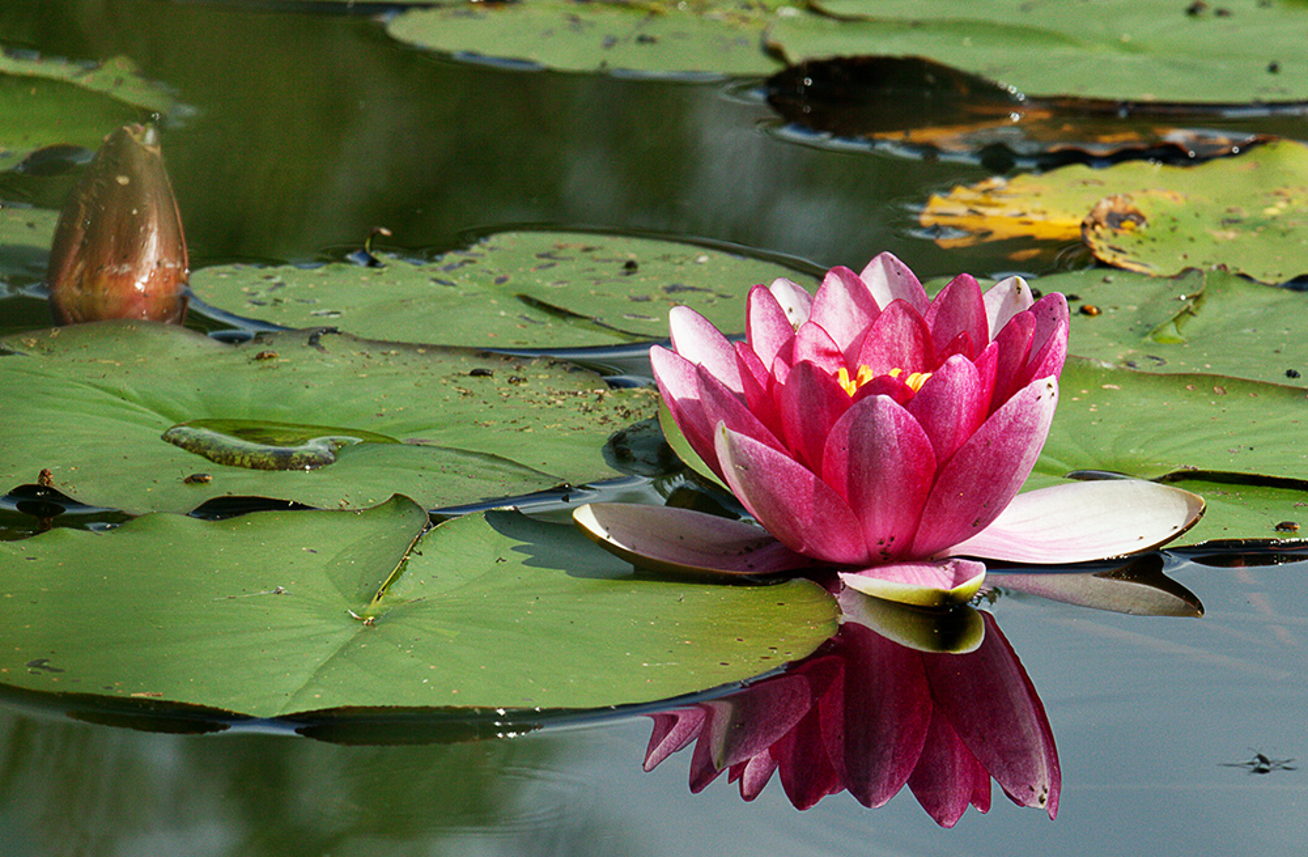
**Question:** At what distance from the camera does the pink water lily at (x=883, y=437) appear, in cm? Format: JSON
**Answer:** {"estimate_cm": 38}

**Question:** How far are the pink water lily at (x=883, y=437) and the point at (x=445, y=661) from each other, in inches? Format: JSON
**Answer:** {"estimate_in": 4}

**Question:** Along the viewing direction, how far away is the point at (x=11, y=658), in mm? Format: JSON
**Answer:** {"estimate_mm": 368}

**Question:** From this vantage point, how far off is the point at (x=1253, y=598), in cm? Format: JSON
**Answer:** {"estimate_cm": 41}

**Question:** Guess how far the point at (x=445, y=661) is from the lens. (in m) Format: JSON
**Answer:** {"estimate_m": 0.37}

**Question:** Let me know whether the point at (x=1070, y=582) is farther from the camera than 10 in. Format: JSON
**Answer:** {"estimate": true}

